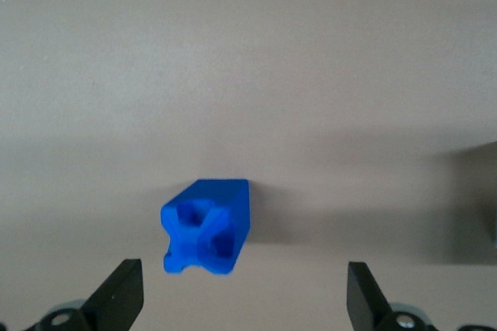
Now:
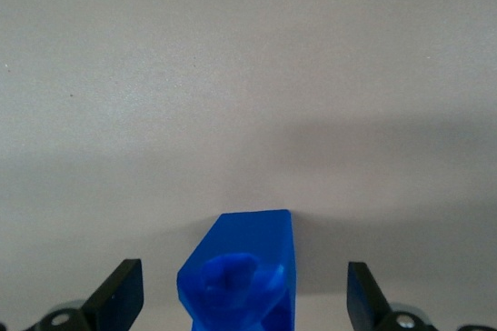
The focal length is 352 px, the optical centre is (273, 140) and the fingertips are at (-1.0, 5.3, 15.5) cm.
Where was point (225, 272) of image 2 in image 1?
[194, 212]
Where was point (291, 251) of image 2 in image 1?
[246, 208]
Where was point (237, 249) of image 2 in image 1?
[204, 197]
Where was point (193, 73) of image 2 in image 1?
[184, 73]
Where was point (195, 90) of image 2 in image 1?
[185, 87]
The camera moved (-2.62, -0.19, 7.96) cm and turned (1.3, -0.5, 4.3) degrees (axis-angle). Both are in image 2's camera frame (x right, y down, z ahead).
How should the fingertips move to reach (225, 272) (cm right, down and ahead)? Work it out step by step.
In image 1: (194, 212)
Lens distortion: small
Corrected for the turn = (194, 212) rotated by (-1.3, 0.5, -4.3) degrees = (203, 226)
Shift in y = 226 - 272 = -46 px
Pixels from centre = 226 - 140 = 86 px
Depth = (focal length * move down - pixels from centre * move ahead) / shift = (352 * (-0.19) - 86 * 7.96) / (-46) = (-66.88 - 684.56) / (-46) = -751.44 / (-46) = 16.3 cm
Right of the camera = (x - centre x) * depth / focal length = (225 - 273) * 16.3 / 352 = -2.2 cm
Down from the camera = (y - centre y) * depth / focal length = (272 - 140) * 16.3 / 352 = 6.1 cm
From the fingertips = (right, down, depth) - fingertips = (-2.2, 6.1, 16.3) - (-1.0, 5.3, 15.5) = (-1.2, 0.8, 0.8) cm
If I closed now, would that point be between the fingertips? maybe
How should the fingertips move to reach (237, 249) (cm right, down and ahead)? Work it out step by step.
In image 1: (204, 197)
Lens distortion: small
Corrected for the turn = (204, 197) rotated by (-1.3, 0.5, -4.3) degrees = (212, 210)
Shift in y = 210 - 249 = -39 px
Pixels from centre = 210 - 140 = 70 px
Depth = (focal length * move down - pixels from centre * move ahead) / shift = (352 * (-0.19) - 70 * 7.96) / (-39) = (-66.88 - 557.2) / (-39) = -624.08 / (-39) = 16.0 cm
Right of the camera = (x - centre x) * depth / focal length = (237 - 273) * 16.0 / 352 = -1.6 cm
Down from the camera = (y - centre y) * depth / focal length = (249 - 140) * 16.0 / 352 = 5.0 cm
From the fingertips = (right, down, depth) - fingertips = (-1.6, 5.0, 16.0) - (-1.0, 5.3, 15.5) = (-0.6, -0.3, 0.5) cm
If I closed now, would that point be between the fingertips? maybe
